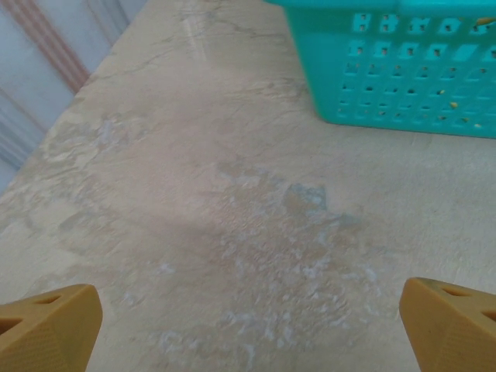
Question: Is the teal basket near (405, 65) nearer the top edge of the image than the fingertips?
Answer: Yes

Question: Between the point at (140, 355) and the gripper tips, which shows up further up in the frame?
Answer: The gripper tips

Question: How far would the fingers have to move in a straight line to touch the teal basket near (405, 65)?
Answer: Roughly 11.8 centimetres

